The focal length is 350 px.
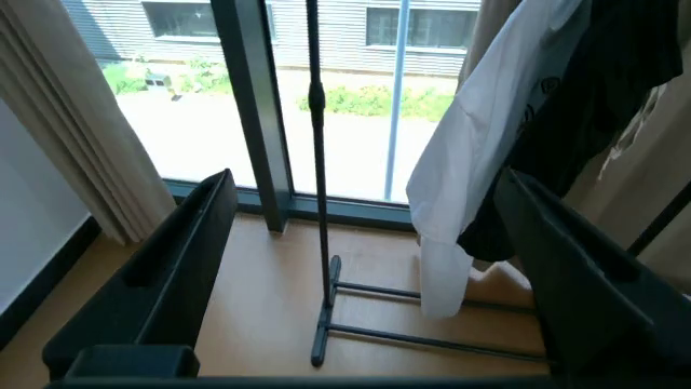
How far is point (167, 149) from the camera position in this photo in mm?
1532

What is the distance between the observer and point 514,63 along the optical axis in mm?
422

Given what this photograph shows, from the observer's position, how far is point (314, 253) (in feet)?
4.750

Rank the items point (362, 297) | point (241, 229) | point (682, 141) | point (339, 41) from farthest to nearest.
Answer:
1. point (241, 229)
2. point (362, 297)
3. point (339, 41)
4. point (682, 141)

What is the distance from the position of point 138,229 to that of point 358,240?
0.984m

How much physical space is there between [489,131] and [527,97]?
0.249 ft

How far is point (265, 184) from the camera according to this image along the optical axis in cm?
133.0

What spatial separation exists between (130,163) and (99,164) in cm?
13.5

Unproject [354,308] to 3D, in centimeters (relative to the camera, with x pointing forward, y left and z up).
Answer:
(127.4, -5.0, -42.0)

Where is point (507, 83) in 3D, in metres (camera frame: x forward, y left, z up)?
(0.440, -0.210, 0.137)

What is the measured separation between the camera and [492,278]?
51.25 inches

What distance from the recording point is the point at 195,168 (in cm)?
158.9

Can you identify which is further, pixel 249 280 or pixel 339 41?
pixel 249 280

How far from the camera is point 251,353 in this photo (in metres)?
1.163

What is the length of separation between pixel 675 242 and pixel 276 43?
132.5 centimetres

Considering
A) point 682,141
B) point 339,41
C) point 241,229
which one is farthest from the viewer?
point 241,229

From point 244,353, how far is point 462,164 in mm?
1017

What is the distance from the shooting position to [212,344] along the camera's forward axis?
1193 mm

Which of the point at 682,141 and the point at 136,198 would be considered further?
the point at 136,198

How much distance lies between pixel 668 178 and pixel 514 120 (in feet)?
2.156

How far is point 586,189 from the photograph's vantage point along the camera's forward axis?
3.109 feet

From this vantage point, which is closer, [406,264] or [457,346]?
[457,346]

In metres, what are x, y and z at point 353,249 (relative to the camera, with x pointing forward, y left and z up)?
(1.464, -0.052, -0.233)
